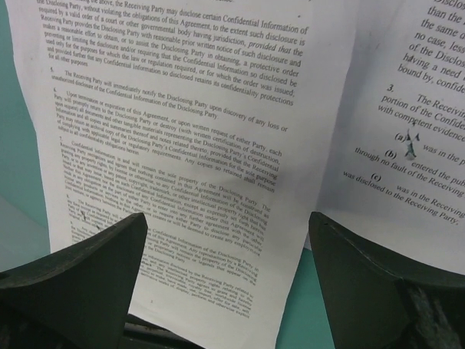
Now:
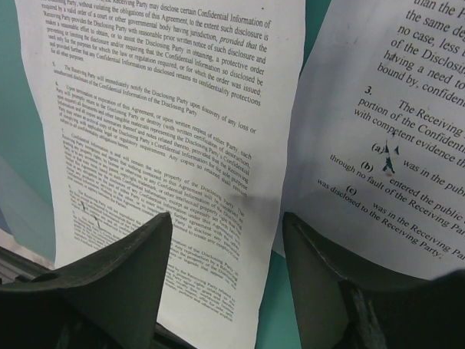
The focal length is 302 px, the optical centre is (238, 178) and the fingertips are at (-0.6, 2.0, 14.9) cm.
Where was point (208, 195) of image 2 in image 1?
[227, 196]
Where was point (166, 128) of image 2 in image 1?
[182, 132]
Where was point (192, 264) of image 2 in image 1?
[208, 265]
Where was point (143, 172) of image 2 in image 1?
[155, 177]
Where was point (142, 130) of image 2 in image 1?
[155, 134]
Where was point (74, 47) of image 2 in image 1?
[77, 52]
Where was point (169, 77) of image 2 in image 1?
[186, 81]
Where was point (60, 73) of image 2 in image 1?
[59, 79]
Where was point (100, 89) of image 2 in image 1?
[107, 94]
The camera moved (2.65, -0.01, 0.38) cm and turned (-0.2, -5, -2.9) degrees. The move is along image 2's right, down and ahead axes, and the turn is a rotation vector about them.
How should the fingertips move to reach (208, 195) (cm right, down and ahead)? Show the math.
In image 1: (227, 196)
Lens distortion: small
Without the rotation = (227, 196) rotated by (0.2, 5, 2.9) degrees = (252, 195)
Shift in x = 252 - 208 = 44 px
Pixels from centre = 252 - 238 = 14 px
Depth = (focal length × move right - pixels from centre × move ahead) / shift = (302 × 2.65 - 14 × 0.38) / 44 = (800.3 - 5.32) / 44 = 794.98 / 44 = 18.1 cm
Right of the camera = (x - centre x) × depth / focal length = (208 - 238) × 18.1 / 302 = -1.8 cm
Down from the camera = (y - centre y) × depth / focal length = (195 - 178) × 18.1 / 302 = 1.0 cm
Offset = (right, down, depth) - fingertips = (-1.8, 1.0, 18.1) - (-0.6, 2.0, 14.9) = (-1.2, -1.0, 3.2) cm
If I closed now, would that point be between the fingertips? no
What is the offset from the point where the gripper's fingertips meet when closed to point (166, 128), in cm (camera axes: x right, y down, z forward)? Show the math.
In image 1: (182, 132)
Lens distortion: small
Without the rotation = (182, 132) rotated by (0.2, 5, 2.9) degrees = (211, 129)
Shift in x = 211 - 166 = 45 px
Pixels from centre = 211 - 238 = -27 px
Depth = (focal length × move right - pixels from centre × move ahead) / shift = (302 × 2.65 - (-27) × 0.38) / 45 = (800.3 - (-10.26)) / 45 = 810.56 / 45 = 18.0 cm
Right of the camera = (x - centre x) × depth / focal length = (166 - 238) × 18.0 / 302 = -4.3 cm
Down from the camera = (y - centre y) × depth / focal length = (128 - 178) × 18.0 / 302 = -3.0 cm
Offset = (right, down, depth) - fingertips = (-4.3, -3.0, 18.0) - (-0.6, 2.0, 14.9) = (-3.7, -5.0, 3.1) cm
If I closed now, would that point be between the fingertips? no
